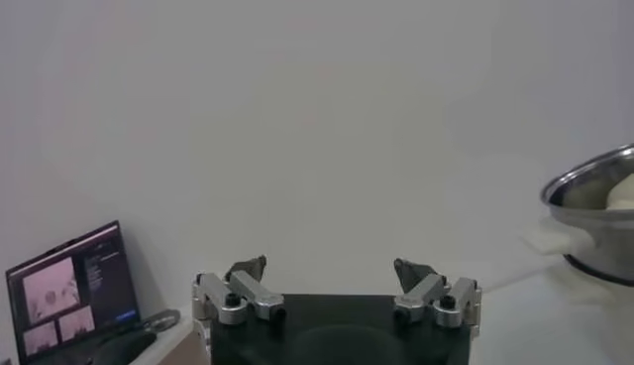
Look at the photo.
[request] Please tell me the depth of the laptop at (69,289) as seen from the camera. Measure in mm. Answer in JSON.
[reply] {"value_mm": 802}
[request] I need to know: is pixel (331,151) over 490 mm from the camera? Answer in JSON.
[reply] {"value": true}
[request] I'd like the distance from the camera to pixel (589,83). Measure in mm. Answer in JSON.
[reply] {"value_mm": 609}
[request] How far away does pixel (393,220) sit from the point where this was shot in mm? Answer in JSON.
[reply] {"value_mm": 693}
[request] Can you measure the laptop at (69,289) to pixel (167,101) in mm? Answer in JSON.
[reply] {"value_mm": 525}
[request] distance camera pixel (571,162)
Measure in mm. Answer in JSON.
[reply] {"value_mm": 626}
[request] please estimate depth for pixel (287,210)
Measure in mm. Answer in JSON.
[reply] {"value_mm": 734}
